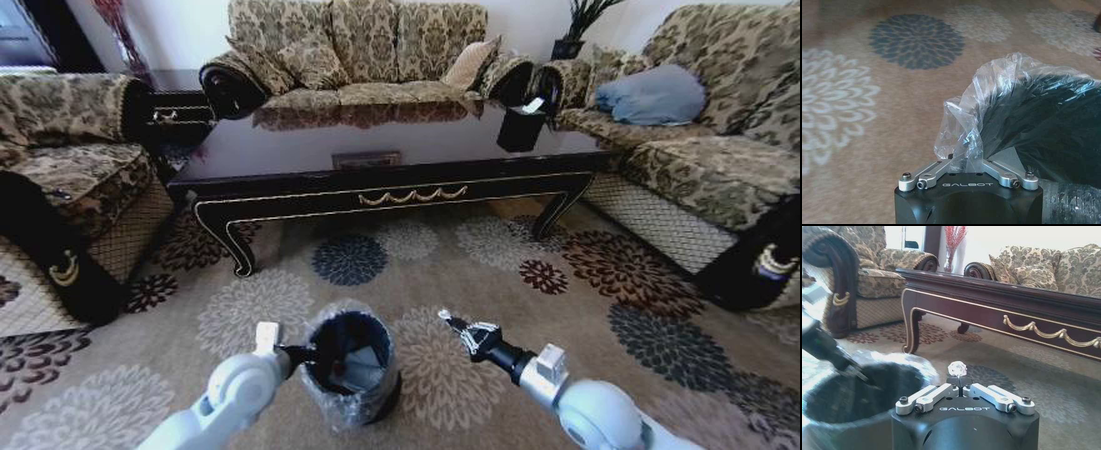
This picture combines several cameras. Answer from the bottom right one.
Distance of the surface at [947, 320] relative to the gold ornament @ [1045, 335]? Around 1.46 m
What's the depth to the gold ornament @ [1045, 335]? Around 0.71 m
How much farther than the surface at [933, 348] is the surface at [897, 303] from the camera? Around 0.29 m
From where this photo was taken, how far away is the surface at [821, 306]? Around 1.15 m
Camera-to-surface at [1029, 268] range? Around 2.08 m
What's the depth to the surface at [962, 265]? Around 3.01 m
